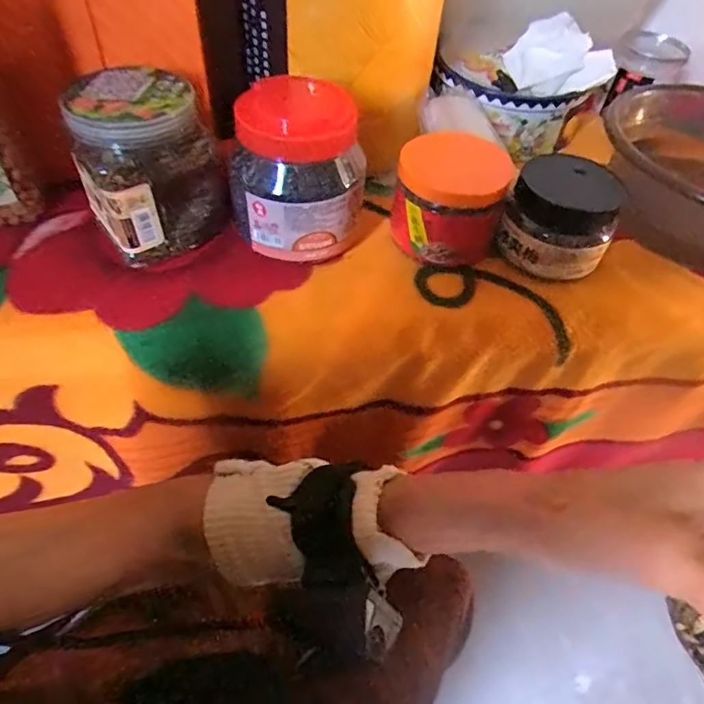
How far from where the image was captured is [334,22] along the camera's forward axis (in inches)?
19.40

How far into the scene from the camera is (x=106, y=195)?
0.408 m

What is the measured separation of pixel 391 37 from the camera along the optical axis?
0.512 meters

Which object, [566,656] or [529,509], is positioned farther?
[566,656]

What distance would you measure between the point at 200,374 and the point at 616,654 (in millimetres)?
1073

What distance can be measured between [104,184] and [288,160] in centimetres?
14.2

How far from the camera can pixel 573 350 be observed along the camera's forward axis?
0.483 metres

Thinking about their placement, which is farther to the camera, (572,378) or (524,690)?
(524,690)

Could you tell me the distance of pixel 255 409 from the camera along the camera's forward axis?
1.576 ft

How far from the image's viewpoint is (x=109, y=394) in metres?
0.446

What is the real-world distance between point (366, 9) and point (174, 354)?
1.183 feet

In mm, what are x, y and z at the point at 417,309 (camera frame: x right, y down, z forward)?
(58, -37, 464)

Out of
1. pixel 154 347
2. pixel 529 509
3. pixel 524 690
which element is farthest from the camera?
pixel 524 690

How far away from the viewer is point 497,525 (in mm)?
247

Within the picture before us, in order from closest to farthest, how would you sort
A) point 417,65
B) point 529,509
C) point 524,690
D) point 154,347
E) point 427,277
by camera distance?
point 529,509 < point 154,347 < point 427,277 < point 417,65 < point 524,690

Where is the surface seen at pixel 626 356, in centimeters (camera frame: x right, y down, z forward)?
(26.5, 0.4, 50.8)

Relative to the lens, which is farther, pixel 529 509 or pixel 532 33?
pixel 532 33

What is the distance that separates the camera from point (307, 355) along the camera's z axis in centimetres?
45.1

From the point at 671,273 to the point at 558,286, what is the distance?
0.102 m

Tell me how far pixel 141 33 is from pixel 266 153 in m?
0.195

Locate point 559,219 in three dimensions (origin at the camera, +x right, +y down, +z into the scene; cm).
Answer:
(17.9, -11.4, 45.4)

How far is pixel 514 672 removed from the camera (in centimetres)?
101.5

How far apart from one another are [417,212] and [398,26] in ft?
0.647
